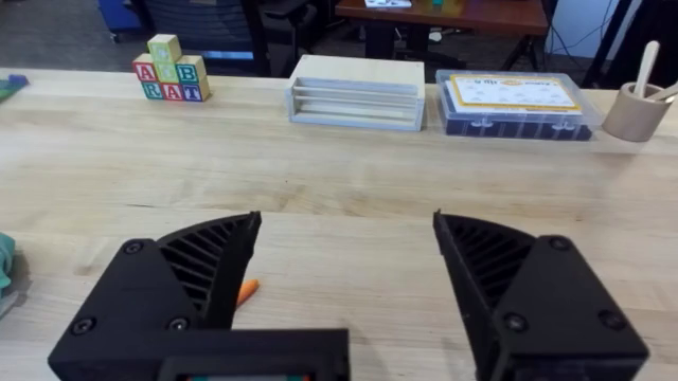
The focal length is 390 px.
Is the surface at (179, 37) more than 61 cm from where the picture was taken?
Yes.

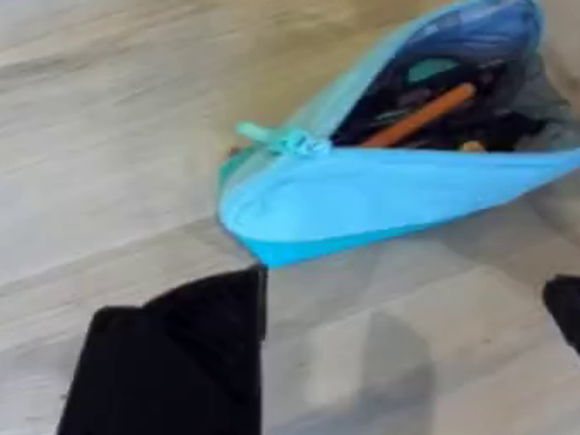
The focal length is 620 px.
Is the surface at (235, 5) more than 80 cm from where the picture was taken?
No.

